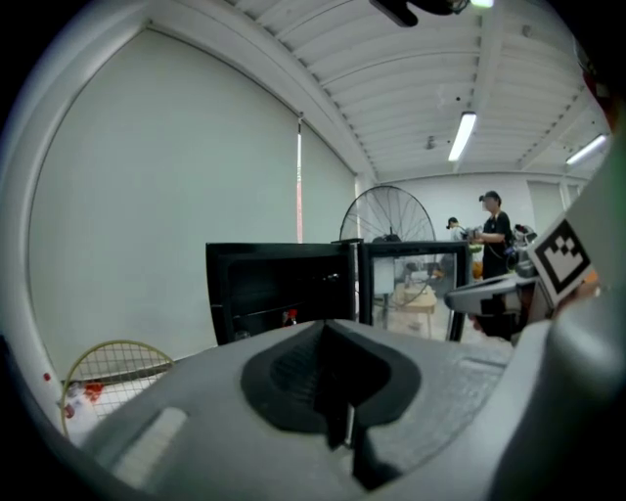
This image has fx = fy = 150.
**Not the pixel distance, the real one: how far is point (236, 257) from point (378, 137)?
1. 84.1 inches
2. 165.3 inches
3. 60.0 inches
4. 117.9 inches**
4

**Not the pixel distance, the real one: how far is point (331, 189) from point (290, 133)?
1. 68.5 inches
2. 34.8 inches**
2

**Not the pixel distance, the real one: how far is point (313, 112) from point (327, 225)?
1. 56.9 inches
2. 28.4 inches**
1

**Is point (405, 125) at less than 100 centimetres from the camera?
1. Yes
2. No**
2

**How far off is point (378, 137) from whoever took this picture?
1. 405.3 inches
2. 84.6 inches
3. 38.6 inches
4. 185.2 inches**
2

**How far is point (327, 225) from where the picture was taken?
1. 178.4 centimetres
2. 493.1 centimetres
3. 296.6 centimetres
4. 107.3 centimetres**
1

